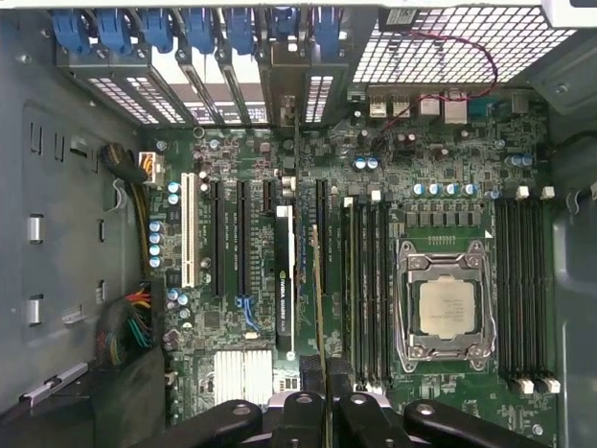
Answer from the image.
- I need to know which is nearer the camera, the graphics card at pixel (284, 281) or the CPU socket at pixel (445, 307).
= graphics card
